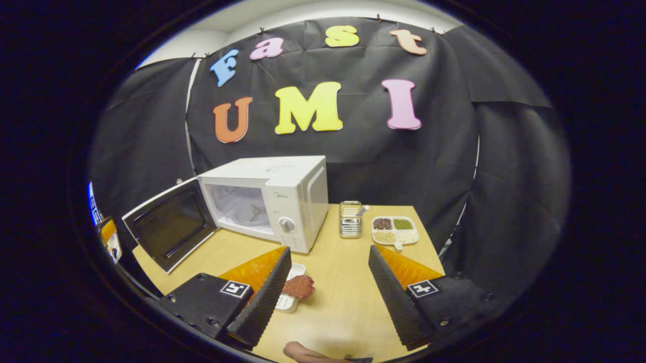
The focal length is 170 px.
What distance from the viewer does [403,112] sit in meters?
0.59

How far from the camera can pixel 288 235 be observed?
415 mm

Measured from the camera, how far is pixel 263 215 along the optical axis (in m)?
0.60

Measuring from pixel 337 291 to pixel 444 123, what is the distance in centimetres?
85.0

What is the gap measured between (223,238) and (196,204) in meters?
0.18

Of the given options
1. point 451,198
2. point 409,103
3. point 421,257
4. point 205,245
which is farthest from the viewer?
point 451,198

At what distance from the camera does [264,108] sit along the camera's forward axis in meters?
0.71

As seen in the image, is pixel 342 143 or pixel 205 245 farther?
pixel 342 143

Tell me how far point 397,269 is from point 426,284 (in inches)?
1.24

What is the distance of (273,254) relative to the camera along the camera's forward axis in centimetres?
12.4

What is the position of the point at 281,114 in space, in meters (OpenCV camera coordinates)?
(-0.220, -0.400, 0.717)

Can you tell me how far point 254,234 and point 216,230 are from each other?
21.3 cm

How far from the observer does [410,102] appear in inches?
22.27

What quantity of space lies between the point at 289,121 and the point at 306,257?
0.68m

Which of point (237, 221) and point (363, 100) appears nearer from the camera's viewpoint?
point (237, 221)

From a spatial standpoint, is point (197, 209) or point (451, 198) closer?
point (197, 209)

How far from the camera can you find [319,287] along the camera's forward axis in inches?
12.70

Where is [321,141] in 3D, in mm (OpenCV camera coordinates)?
(-17, -227, 734)

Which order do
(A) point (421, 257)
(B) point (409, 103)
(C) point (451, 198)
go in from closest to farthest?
(A) point (421, 257), (B) point (409, 103), (C) point (451, 198)

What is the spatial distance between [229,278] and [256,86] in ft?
3.14

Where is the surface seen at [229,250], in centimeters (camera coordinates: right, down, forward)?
(-33.1, 25.8, 44.6)

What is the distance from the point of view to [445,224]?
2.326ft

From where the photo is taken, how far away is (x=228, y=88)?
67.1 cm
